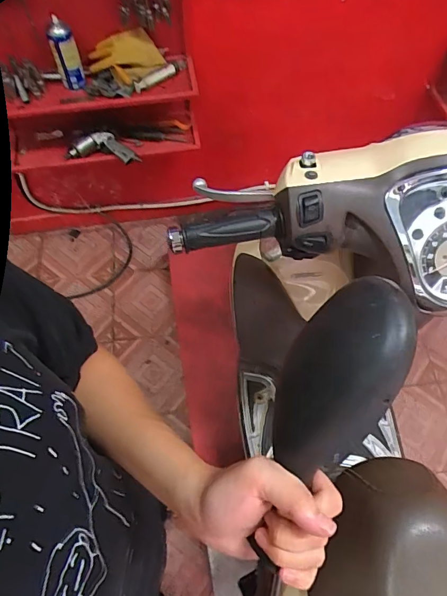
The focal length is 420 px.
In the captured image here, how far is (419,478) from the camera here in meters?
0.625

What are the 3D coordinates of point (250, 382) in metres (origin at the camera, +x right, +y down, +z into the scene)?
(0.072, 0.227, 1.132)

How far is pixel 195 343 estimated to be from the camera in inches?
59.13

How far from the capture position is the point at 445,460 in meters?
1.421

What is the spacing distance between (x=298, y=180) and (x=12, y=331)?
314mm

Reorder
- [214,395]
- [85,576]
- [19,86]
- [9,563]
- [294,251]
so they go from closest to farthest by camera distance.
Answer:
[9,563]
[85,576]
[294,251]
[19,86]
[214,395]

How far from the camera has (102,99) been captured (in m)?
1.127

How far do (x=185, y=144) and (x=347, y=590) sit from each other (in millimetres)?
1174

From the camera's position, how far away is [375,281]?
269 mm

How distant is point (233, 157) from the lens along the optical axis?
5.511ft

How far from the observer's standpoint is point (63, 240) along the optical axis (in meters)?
1.715

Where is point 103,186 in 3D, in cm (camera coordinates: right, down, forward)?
(-46.6, -43.1, 163.1)

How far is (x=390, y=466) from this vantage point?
671 millimetres

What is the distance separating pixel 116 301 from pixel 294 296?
1.113 m

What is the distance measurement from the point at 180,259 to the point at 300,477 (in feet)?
4.577

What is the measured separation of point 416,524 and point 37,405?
548 millimetres

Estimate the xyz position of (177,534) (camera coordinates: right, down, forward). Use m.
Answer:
(-0.146, 0.749, 1.332)

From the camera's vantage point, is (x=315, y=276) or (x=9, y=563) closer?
(x=9, y=563)

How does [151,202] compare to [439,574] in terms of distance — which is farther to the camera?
[151,202]

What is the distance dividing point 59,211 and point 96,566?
1.535m

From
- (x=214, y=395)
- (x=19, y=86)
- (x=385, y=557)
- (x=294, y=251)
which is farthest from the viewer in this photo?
(x=214, y=395)

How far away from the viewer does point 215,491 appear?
11.49 inches
